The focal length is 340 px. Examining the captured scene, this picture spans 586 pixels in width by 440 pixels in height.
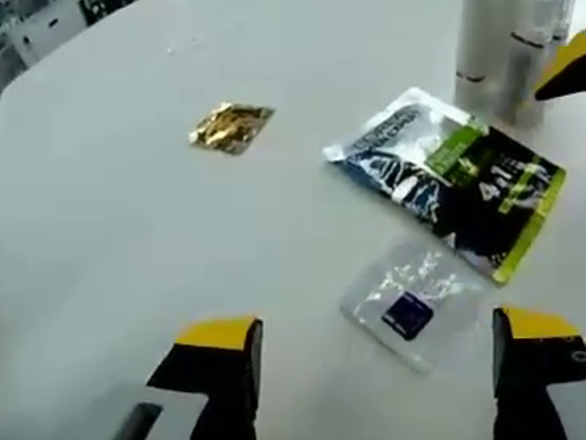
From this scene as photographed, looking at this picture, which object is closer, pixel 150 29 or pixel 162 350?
pixel 162 350

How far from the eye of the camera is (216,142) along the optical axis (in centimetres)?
29.5

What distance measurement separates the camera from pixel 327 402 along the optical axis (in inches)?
6.33

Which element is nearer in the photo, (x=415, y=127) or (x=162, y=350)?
(x=162, y=350)

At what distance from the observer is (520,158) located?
212mm

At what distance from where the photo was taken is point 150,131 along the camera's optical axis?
331 millimetres

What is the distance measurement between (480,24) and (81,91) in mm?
569

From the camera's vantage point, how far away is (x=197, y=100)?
0.345 meters

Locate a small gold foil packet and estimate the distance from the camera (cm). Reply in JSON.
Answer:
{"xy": [232, 126], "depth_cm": 30.5}

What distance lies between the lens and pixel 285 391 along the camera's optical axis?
0.169m

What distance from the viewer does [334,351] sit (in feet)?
0.576

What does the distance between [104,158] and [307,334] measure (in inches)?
11.14

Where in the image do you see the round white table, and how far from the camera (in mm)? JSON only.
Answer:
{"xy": [132, 194], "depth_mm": 280}

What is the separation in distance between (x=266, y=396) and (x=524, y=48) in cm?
28.7

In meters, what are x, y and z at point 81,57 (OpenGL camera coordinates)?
(-0.485, 0.313, -0.569)

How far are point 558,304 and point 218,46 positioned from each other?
0.482 m

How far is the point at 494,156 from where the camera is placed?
21.8 centimetres

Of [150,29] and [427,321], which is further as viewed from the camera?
[150,29]

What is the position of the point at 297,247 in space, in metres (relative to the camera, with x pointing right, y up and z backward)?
(0.003, -0.017, -0.219)
